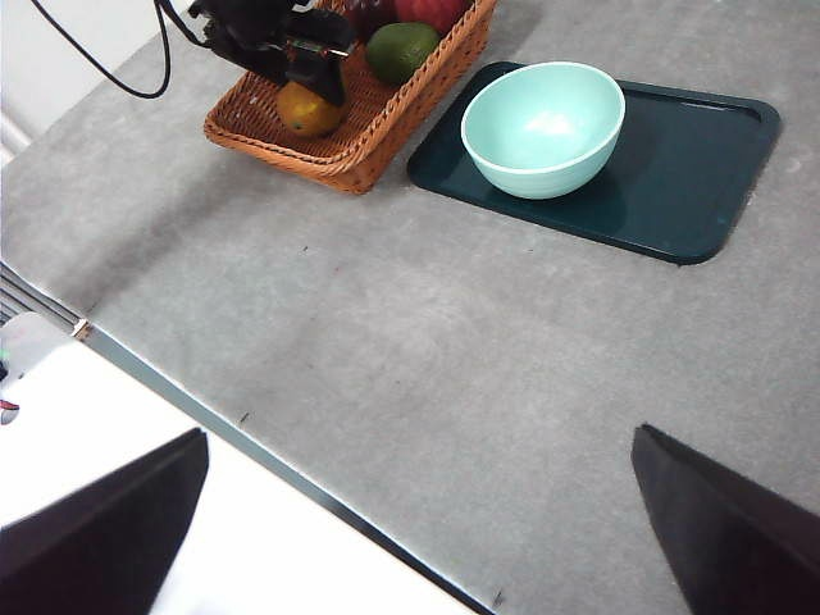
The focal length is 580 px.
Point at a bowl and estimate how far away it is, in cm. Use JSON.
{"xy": [542, 127], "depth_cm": 48.3}
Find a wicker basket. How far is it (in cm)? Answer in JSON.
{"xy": [346, 160], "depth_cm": 46.5}
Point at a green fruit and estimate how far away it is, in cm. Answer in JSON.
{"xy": [400, 48], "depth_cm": 53.4}
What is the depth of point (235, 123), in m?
0.57
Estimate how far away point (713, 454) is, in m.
0.33
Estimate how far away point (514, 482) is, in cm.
35.1
